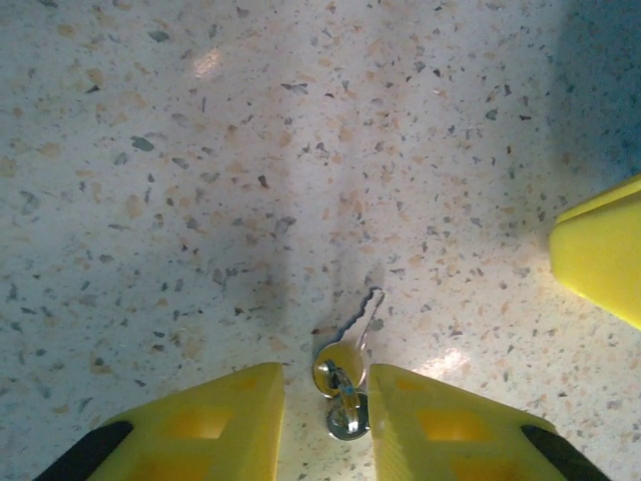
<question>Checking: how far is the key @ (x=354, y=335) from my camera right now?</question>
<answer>10.4 centimeters.</answer>
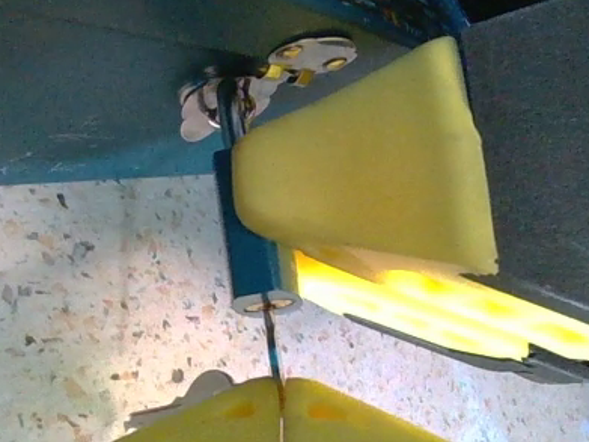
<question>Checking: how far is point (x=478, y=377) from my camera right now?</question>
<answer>27.0 centimeters.</answer>
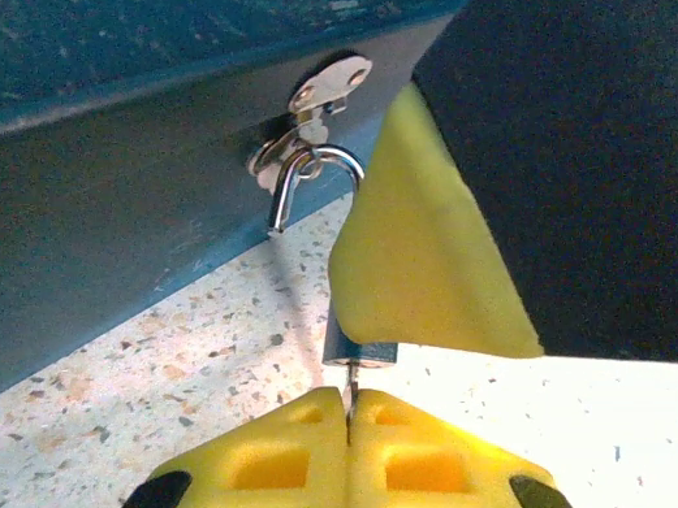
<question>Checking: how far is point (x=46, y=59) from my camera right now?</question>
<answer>6.2 centimeters.</answer>
